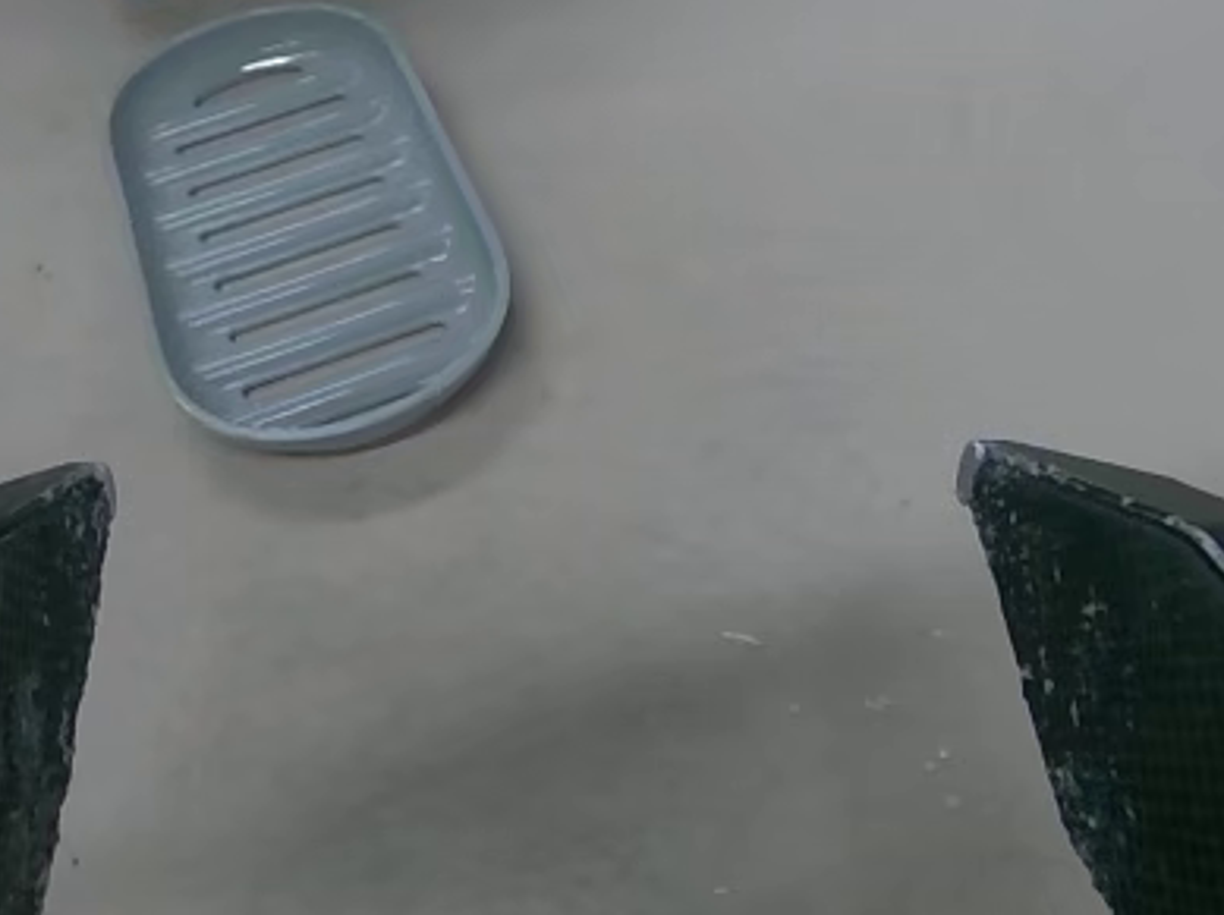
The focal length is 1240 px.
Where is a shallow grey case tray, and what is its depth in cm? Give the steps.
Location: (322, 262)
Opposite edges: (145, 282), (464, 176)
Size in the image = √((464 - 145)² + (282 - 176)²) = 336 px
Actual size ≈ 5.4 cm
Distance from the camera = focal length × actual size / size in the image = 1240 × 5.4 / 336 = 19.9 cm
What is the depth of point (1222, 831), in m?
0.07
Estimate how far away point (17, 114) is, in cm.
23.2
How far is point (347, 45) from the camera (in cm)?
22.6
